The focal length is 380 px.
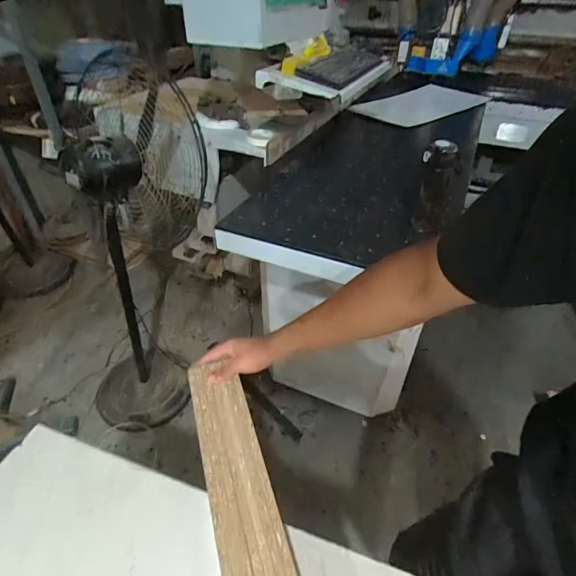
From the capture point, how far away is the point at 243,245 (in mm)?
1049

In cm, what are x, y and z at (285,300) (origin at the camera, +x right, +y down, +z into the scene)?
(-0.9, 4.4, 132.8)

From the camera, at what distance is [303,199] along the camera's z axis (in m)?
1.181

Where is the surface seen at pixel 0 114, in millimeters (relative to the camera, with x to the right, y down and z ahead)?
(-1431, -867, 1913)

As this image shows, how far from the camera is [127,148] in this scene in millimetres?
1032

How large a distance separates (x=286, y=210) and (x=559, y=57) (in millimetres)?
2178

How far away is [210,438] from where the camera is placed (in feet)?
1.972

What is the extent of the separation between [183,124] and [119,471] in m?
0.980

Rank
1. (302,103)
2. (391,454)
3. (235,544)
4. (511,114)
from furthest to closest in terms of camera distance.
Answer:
(511,114)
(391,454)
(302,103)
(235,544)

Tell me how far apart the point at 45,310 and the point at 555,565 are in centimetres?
228.5

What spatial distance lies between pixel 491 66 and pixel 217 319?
1982mm

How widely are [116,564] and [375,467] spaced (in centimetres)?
113.5

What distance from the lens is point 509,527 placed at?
0.411m

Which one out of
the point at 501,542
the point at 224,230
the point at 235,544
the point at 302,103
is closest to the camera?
the point at 501,542

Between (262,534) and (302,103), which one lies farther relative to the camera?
(302,103)

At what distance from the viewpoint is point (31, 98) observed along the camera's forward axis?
180.3 centimetres

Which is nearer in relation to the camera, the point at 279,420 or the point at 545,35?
the point at 279,420

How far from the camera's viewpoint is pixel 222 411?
2.103 ft

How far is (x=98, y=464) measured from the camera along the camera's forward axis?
612mm

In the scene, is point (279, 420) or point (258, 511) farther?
point (279, 420)

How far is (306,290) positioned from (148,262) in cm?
100.2

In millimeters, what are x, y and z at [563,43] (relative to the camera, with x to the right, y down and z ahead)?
(1537, -1365, 2138)

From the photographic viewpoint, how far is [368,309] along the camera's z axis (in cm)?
52.2
